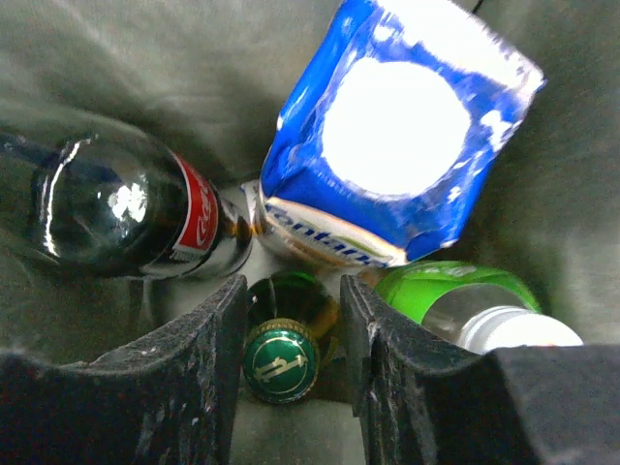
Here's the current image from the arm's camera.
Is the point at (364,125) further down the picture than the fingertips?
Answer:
no
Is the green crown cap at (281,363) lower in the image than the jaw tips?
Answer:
yes
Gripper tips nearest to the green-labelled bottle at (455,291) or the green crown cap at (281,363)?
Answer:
the green crown cap
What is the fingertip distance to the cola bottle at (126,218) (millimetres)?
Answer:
64 mm
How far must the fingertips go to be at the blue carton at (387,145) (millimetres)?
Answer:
78 mm
